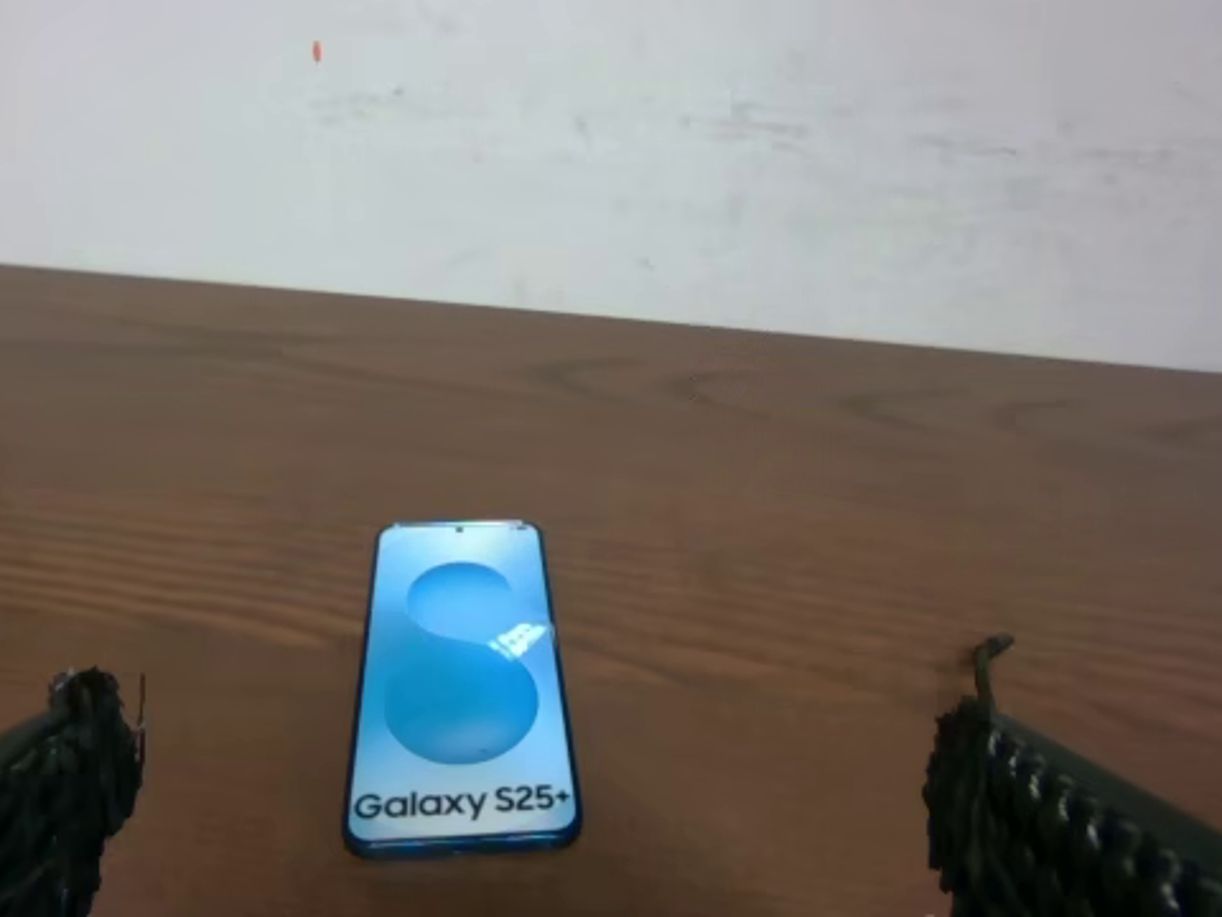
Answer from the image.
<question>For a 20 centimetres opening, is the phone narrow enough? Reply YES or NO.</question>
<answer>YES</answer>
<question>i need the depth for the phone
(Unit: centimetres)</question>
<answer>27.0 centimetres</answer>
